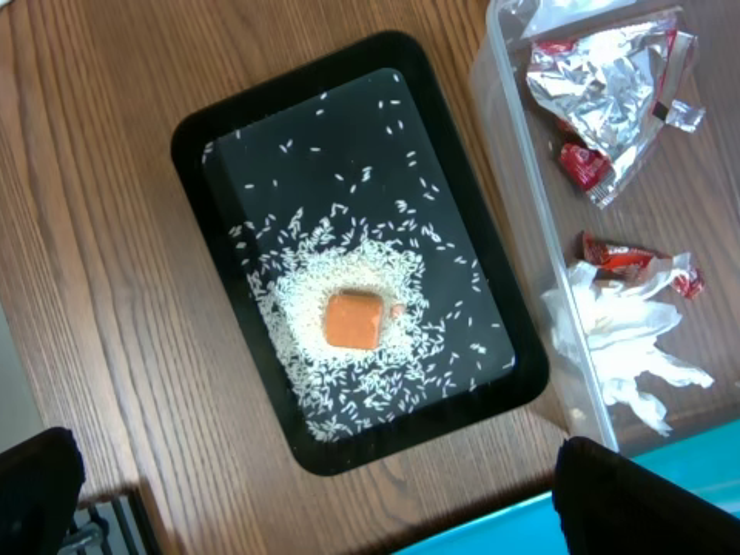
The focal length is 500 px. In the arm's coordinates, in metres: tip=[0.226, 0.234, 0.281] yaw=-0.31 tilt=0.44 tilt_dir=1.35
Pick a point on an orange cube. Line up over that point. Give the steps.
Orange cube: pixel (353, 315)
Going straight down, the gripper lands at: (332, 318)
Gap right in the image ≈ 0.016 m
Gap up in the image ≈ 0.003 m
Image right, in the arm's axes = (cos(yaw), sin(yaw)) = (cos(-0.31), sin(-0.31)) = (0.952, -0.305)
Image up, in the arm's axes = (-sin(yaw), cos(yaw)) = (0.305, 0.952)
Move = gap right × image right + gap up × image up = 0.016 × (0.952, -0.305) + 0.003 × (0.305, 0.952) = (0.016, -0.002) m
Goal = tip + move = (0.226, 0.234) + (0.016, -0.002) = (0.242, 0.232) m
Length of the move = √(0.016² + (-0.002)²) = 0.016 m
Already lined up (within 0.02 m)? 0.016 < 0.02, so yes
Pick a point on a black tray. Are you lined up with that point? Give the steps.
Black tray: pixel (390, 53)
Going straight down, the gripper lands at: (332, 318)
Gap right in the image ≈ 0.041 m
Gap up in the image ≈ 0.194 m
Image right, in the arm's axes = (cos(yaw), sin(yaw)) = (cos(-0.31), sin(-0.31)) = (0.952, -0.305)
Image up, in the arm's axes = (-sin(yaw), cos(yaw)) = (0.305, 0.952)
Move = gap right × image right + gap up × image up = 0.041 × (0.952, -0.305) + 0.194 × (0.305, 0.952) = (0.098, 0.172) m
Goal = tip + move = (0.226, 0.234) + (0.098, 0.172) = (0.324, 0.406) m
Length of the move = √(0.098² + 0.172²) = 0.198 m
Lined up (within 0.02 m)? 0.198 ≥ 0.02, so no
